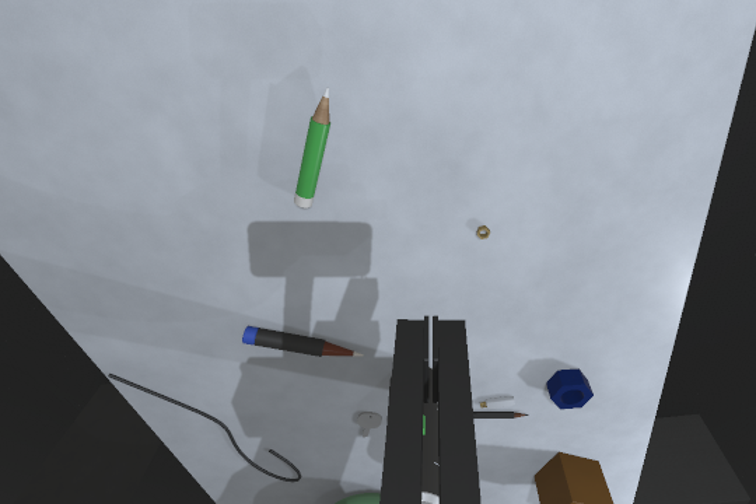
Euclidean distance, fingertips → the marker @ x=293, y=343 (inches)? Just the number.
12.4
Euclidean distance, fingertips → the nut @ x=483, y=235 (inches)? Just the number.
9.4
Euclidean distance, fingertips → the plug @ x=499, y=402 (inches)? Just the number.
15.2
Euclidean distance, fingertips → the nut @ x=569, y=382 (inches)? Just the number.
14.3
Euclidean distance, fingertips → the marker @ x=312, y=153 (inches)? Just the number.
8.5
